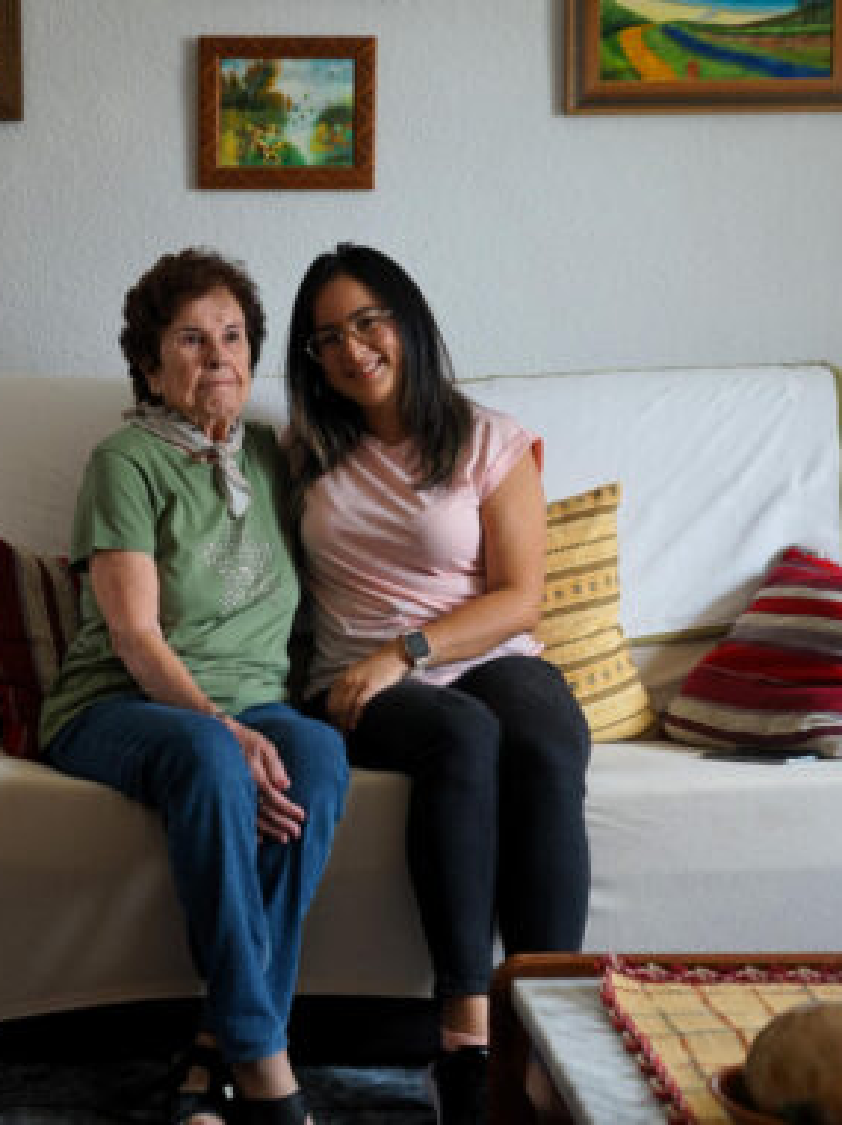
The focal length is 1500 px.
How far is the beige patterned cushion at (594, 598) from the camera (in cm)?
226.0
